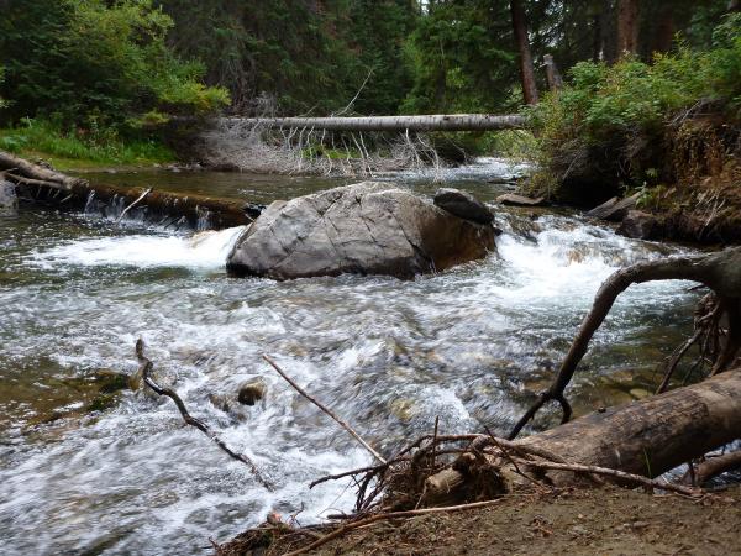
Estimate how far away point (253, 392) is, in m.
4.629
